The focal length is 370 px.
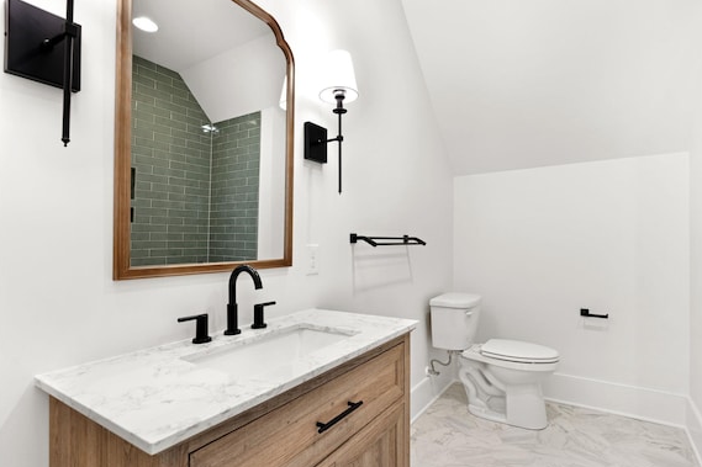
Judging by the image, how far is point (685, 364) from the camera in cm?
223

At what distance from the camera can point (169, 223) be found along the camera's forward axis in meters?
1.13

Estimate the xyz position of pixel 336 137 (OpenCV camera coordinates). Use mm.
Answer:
(-66, -441, 1738)

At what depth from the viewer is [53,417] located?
2.79 ft

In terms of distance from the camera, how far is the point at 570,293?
262cm

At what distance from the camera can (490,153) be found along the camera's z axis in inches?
112

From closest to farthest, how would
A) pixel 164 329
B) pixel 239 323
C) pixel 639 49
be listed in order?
pixel 164 329, pixel 239 323, pixel 639 49

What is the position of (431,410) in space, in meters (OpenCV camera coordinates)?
(0.54, 1.20, 2.47)

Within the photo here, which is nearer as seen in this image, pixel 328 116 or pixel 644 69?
pixel 328 116

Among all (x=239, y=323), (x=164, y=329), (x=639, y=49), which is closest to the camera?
(x=164, y=329)

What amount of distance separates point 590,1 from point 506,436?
8.09ft

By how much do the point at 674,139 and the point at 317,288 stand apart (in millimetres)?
2393

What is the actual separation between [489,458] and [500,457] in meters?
0.06

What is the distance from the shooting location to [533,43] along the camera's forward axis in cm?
221

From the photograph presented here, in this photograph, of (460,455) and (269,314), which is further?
(460,455)

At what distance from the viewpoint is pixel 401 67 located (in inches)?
92.6

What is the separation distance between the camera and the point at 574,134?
2.49 m

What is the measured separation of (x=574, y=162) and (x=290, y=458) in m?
2.70

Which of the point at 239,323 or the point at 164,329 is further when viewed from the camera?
the point at 239,323

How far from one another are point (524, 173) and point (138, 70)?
260 centimetres

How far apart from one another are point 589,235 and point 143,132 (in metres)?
2.72

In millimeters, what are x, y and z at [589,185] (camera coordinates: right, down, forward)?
(1685, -340, 2583)

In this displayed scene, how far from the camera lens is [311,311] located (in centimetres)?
156
